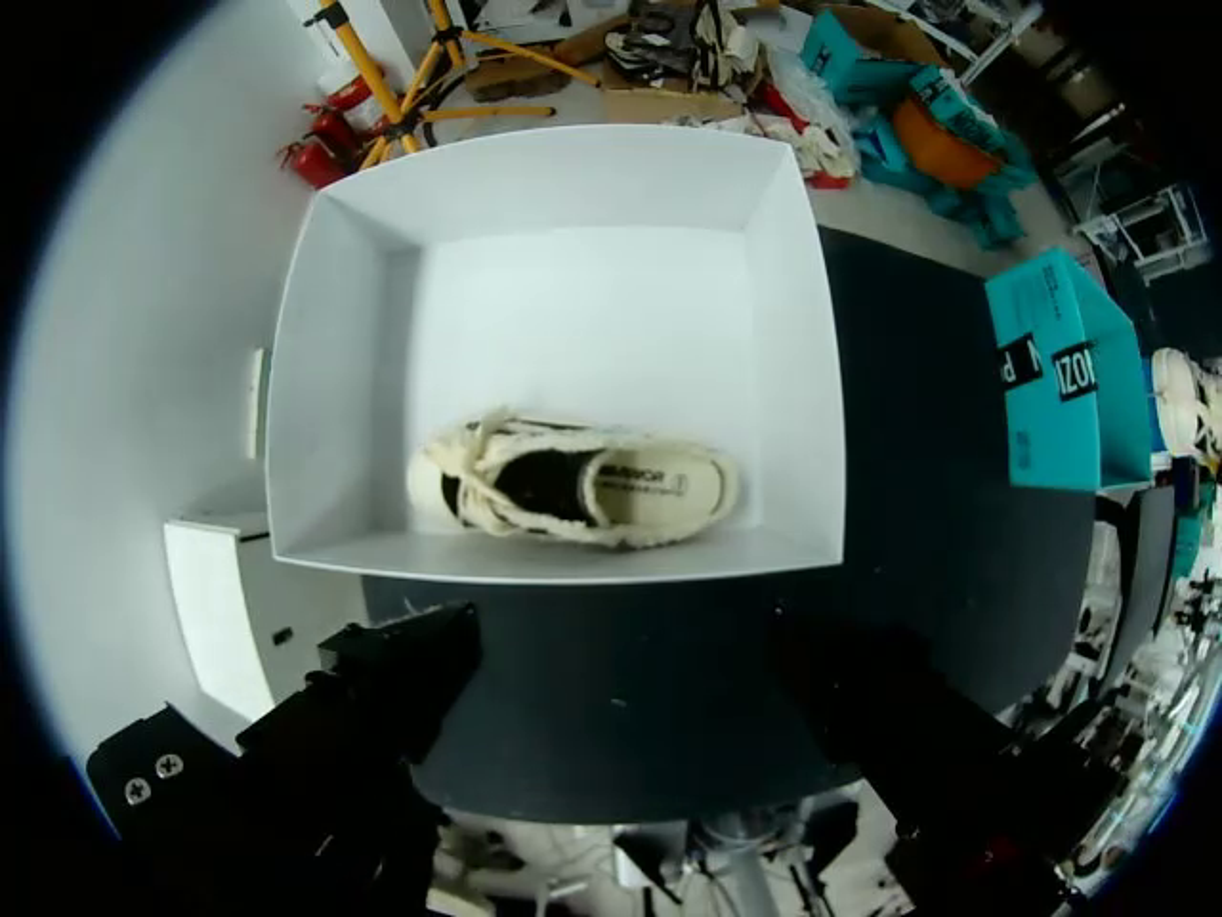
If the items were listed from top to bottom as they appear in the image, would the white shoebox come before the shoe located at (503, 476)?
yes
If you swept your eyes down from the top edge of the picture, which of the shoe or the white shoebox would you come to first?
the white shoebox
